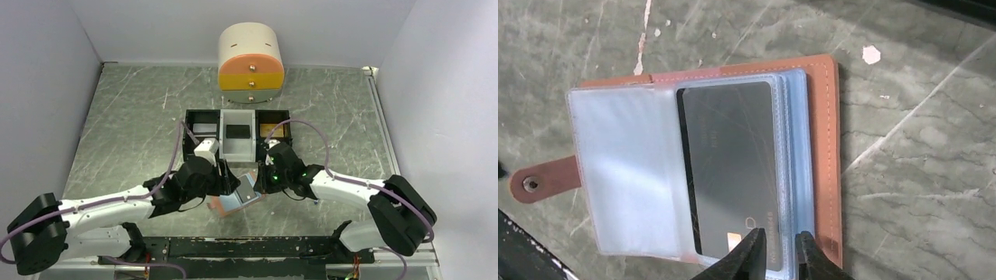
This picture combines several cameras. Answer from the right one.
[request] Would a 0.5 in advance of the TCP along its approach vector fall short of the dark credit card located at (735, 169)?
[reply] yes
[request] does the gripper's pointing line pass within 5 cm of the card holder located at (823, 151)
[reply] yes
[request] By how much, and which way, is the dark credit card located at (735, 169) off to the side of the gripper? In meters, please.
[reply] left: 0.024 m
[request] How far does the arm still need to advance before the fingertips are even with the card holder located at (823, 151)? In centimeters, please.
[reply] approximately 2.8 cm
